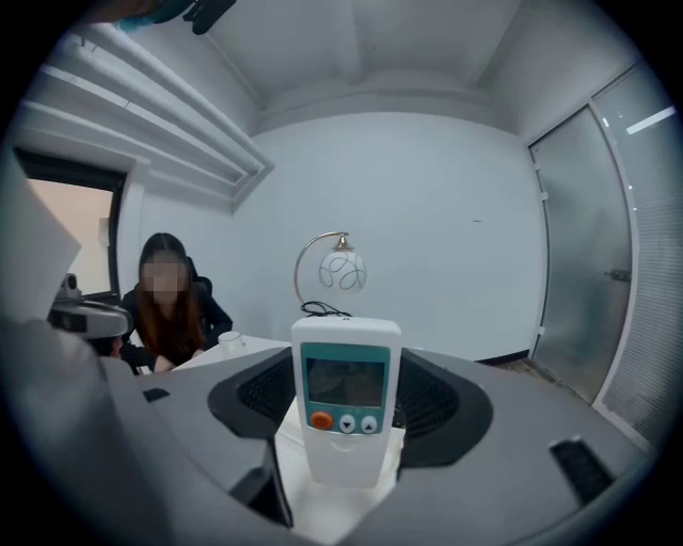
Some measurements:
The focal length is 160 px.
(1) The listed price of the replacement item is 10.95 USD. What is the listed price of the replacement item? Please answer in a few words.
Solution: 10.95 USD
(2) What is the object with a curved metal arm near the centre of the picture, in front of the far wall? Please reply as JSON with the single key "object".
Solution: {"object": "lamp"}
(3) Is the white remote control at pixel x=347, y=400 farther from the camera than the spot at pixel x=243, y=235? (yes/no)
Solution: no
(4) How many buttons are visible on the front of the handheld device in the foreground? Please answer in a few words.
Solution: Three buttons.
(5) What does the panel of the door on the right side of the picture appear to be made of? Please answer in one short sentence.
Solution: The door panel appears to be made of frosted glass.
